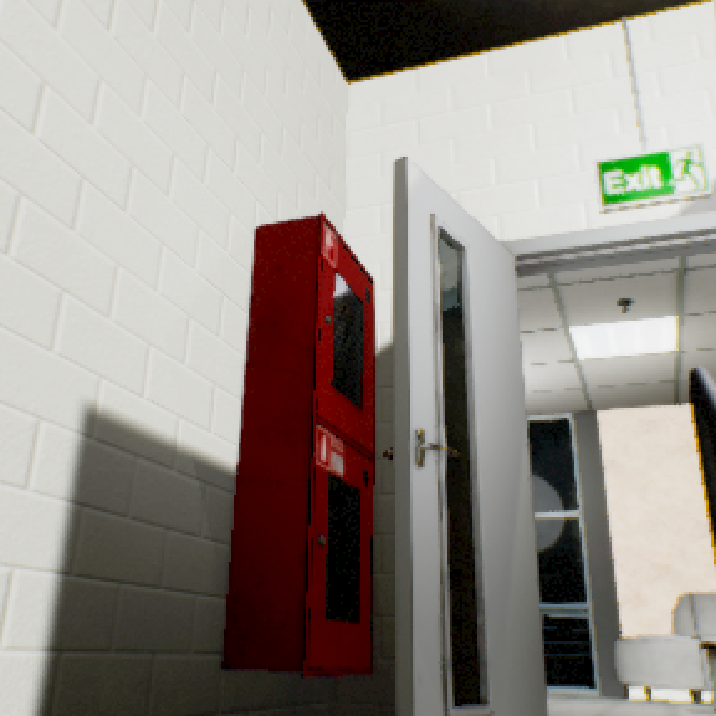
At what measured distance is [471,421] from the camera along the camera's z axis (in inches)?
119

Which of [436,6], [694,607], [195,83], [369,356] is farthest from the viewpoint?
[694,607]

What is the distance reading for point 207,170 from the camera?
2.76 meters

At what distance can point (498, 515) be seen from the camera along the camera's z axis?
3062 millimetres

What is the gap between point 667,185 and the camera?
3.63 meters

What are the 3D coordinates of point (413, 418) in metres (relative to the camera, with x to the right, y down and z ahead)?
(0.18, 0.19, 2.66)

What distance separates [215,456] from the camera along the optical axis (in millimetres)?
2642

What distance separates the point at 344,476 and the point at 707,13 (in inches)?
114

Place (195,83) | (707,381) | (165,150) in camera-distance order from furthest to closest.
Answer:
(195,83) > (165,150) > (707,381)

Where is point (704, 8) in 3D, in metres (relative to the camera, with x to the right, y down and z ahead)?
(1.70, -1.73, 3.89)

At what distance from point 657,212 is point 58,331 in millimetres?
2763

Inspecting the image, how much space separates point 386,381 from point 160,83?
1815mm

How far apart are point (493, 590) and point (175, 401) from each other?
1332 millimetres

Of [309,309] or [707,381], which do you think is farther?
[309,309]

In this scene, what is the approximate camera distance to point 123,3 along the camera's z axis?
7.64 ft

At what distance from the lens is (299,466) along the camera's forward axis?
8.89 feet

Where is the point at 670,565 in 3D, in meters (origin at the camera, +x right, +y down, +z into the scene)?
(3.57, 2.36, 9.60)

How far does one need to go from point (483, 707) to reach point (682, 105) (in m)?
2.80

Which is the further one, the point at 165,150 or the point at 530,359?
the point at 530,359

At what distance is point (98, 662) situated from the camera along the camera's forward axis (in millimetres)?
1998

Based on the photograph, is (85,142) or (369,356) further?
(369,356)

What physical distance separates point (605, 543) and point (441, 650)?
7912mm

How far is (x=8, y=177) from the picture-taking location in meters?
1.81
